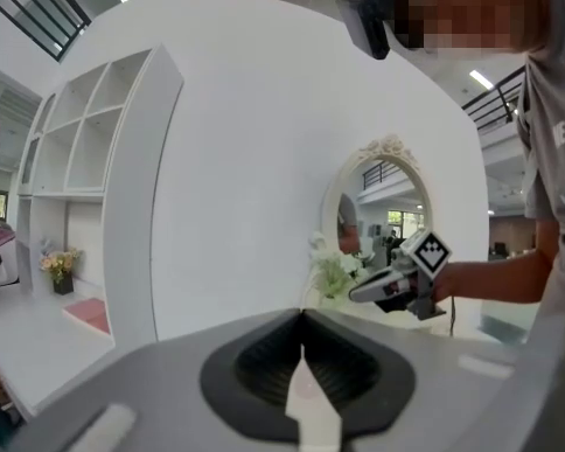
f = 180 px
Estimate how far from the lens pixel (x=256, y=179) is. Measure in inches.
Roughly 25.9 in from the viewpoint.
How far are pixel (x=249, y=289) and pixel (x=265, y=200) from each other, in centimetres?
~34.5 cm
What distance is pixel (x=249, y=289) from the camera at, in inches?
It's about 25.7 in away.
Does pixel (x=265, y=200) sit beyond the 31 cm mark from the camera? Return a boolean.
True
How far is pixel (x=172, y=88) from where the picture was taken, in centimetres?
Somewhere near 59.8 cm.
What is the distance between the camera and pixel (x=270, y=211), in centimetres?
I'd estimate 65.7 cm.
